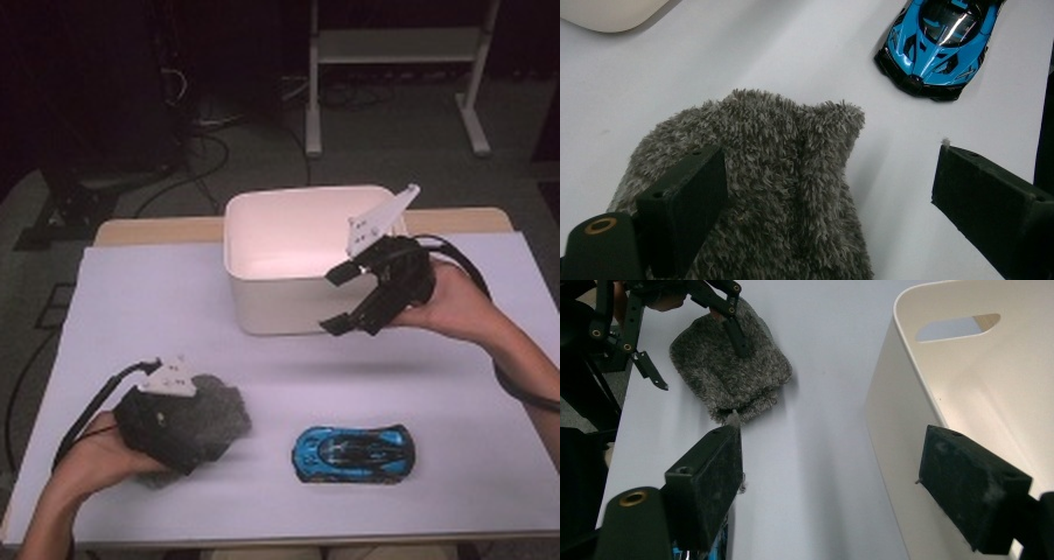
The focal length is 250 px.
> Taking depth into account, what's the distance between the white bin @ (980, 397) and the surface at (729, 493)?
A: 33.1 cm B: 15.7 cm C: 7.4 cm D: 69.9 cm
A
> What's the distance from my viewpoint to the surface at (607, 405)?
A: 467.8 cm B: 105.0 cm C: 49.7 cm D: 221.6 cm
C
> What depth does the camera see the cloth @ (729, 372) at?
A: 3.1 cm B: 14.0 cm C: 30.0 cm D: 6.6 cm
C
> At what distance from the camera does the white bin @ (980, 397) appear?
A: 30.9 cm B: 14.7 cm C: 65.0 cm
A
